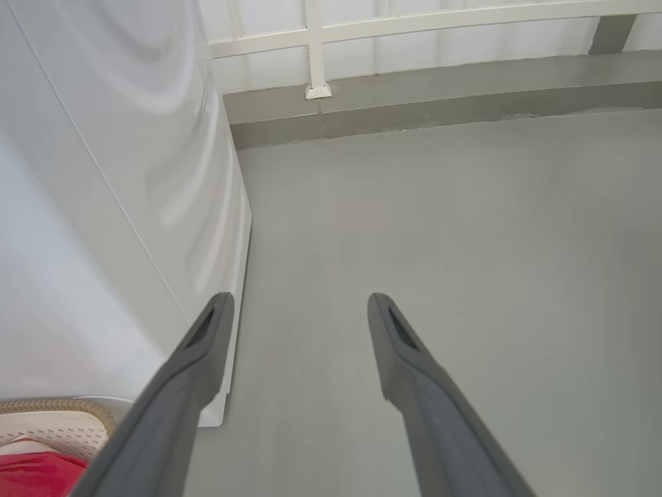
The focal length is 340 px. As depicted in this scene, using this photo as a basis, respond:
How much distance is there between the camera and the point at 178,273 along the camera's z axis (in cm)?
31.2

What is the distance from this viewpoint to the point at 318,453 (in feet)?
1.321

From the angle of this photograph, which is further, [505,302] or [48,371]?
[505,302]

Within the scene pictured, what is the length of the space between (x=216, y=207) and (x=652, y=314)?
0.637 meters

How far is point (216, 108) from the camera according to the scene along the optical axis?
49.7 cm

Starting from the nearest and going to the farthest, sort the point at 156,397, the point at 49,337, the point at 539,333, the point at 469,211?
the point at 156,397 → the point at 49,337 → the point at 539,333 → the point at 469,211

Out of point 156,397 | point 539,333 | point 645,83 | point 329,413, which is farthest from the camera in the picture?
point 645,83

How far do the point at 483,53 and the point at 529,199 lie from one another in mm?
632

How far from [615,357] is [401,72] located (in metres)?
0.938

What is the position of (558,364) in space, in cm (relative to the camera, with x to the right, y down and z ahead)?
(29.6, 15.2, 47.3)

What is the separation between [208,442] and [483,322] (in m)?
0.417

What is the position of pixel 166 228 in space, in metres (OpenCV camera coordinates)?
(-0.151, -0.018, 0.295)

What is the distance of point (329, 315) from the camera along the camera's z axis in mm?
542

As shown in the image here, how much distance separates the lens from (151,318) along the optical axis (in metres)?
0.256

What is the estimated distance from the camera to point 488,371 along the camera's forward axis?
0.471m

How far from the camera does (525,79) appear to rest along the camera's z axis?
98.3 centimetres

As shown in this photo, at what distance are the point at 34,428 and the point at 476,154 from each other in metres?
0.940

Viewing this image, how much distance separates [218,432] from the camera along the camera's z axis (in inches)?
16.53

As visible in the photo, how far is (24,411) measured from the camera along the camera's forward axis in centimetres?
30.5

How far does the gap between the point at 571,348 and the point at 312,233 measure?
1.445ft

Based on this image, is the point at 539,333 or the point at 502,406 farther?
the point at 539,333

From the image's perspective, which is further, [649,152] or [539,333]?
[649,152]

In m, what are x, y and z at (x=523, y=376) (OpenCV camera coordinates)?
(0.247, 0.166, 0.463)
